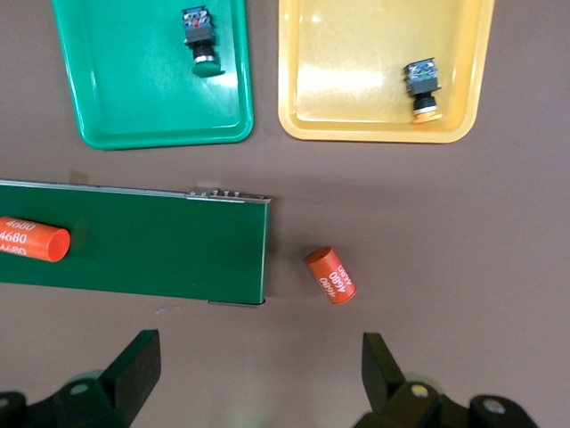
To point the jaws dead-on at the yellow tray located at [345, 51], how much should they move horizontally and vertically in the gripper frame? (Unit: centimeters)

right: 9.3, then up: 24.7

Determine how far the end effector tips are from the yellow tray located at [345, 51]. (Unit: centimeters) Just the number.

42.5

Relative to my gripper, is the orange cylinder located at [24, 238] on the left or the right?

left

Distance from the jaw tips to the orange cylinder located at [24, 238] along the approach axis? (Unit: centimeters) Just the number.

29.5

